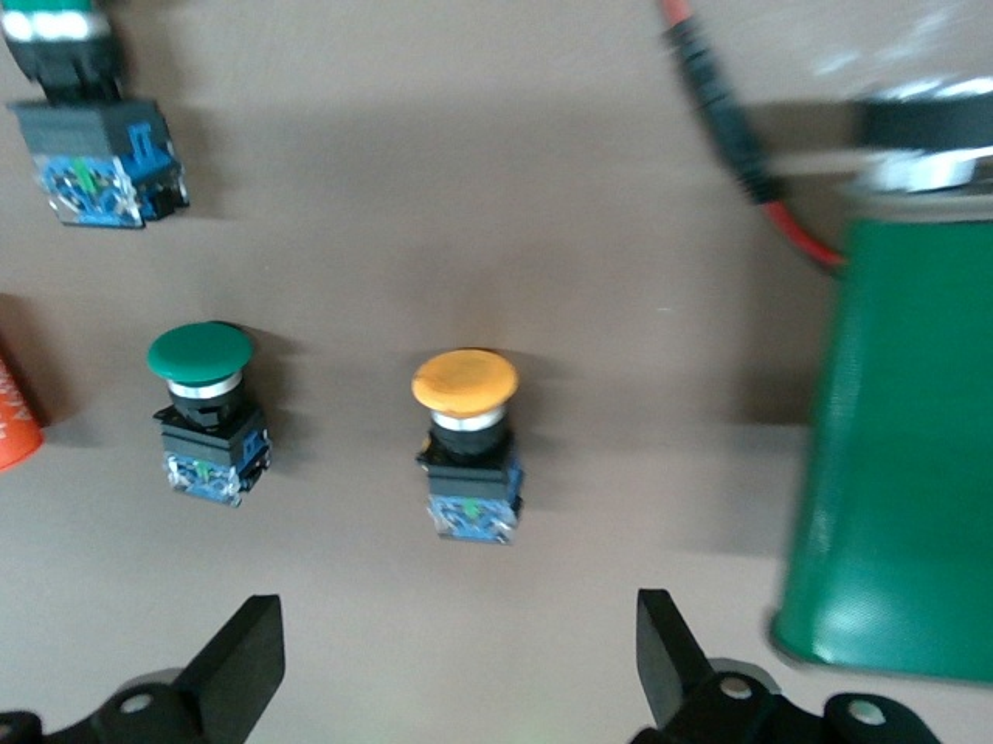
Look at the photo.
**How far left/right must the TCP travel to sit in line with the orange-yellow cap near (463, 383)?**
Left by 4 millimetres

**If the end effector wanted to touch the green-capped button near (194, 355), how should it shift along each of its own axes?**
Left by 113 millimetres; up by 65 millimetres; forward by 82 millimetres

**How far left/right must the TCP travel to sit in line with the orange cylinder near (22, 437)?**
Left by 221 millimetres

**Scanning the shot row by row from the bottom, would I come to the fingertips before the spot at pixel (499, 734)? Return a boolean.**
False

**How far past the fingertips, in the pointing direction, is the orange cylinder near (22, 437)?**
126 millimetres

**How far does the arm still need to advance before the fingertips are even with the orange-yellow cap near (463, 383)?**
66 millimetres

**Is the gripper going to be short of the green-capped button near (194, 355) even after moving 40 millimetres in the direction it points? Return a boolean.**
True

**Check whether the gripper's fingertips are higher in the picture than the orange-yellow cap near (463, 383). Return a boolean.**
False

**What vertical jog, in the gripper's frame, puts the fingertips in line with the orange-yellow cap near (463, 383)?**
Up by 55 millimetres

